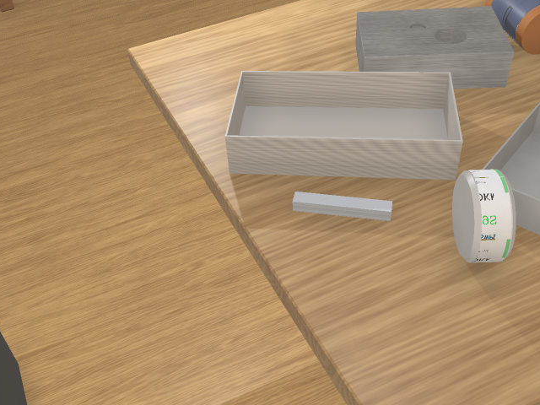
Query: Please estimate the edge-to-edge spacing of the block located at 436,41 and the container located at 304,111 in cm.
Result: 4 cm
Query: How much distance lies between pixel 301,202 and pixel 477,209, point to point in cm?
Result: 18 cm
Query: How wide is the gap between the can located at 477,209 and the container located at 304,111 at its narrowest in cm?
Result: 6 cm
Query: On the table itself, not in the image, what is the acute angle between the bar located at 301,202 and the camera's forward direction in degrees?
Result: 76 deg
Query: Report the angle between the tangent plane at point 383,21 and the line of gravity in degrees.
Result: 90 deg
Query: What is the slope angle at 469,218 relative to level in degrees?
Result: 90 deg
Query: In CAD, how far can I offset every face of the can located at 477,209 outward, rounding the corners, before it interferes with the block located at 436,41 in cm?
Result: 23 cm
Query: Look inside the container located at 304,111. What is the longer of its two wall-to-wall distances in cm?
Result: 24 cm
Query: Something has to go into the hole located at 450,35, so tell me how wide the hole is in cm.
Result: 4 cm
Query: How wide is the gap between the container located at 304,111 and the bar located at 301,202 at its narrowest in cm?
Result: 4 cm
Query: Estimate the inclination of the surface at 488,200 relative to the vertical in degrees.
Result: 63 deg
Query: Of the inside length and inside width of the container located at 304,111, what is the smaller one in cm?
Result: 13 cm
